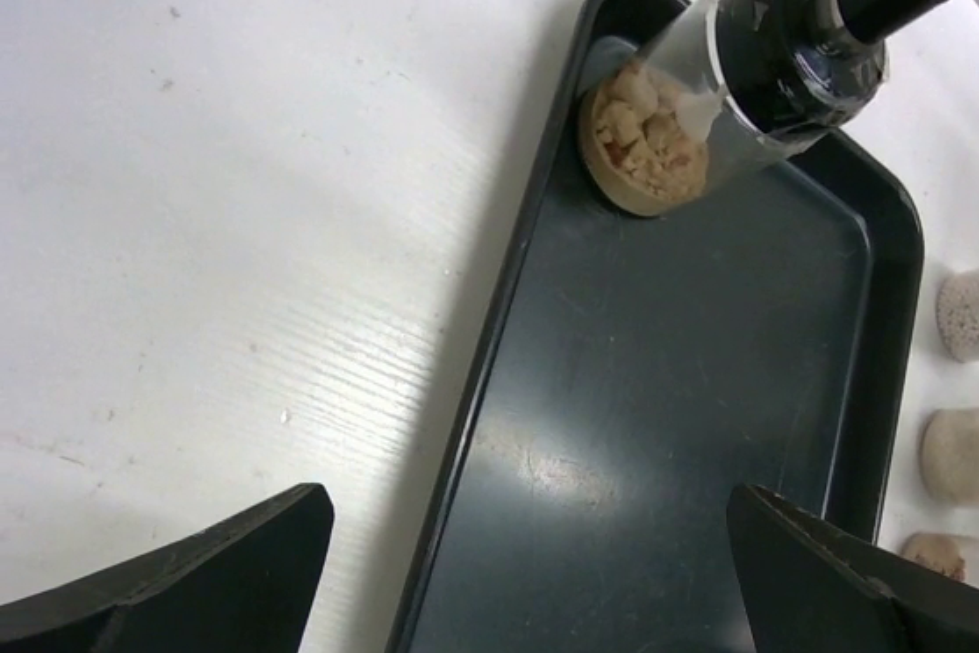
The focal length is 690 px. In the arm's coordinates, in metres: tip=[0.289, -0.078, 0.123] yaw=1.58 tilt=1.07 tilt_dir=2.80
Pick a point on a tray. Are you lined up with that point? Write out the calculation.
Tray: at (672, 360)
Spot straight below the gripper: (370, 495)
Gap right in the picture ≈ 0.140 m
Gap up in the picture ≈ 0.061 m
Picture right, in the arm's axes = (cos(yaw), sin(yaw)) = (cos(1.58), sin(1.58)) = (-0.009, 1.000)
Picture up, in the arm's axes = (-sin(yaw), cos(yaw)) = (-1.000, -0.009)
Move = gap right × picture right + gap up × picture up = 0.140 × (-0.009, 1.000) + 0.061 × (-1.000, -0.009) = (-0.062, 0.139) m
Goal = tip + move = (0.289, -0.078) + (-0.062, 0.139) = (0.227, 0.061) m
Length of the move = √((-0.062)² + 0.139²) = 0.152 m
Lined up (within 0.02 m)? 0.152 ≥ 0.02, so no
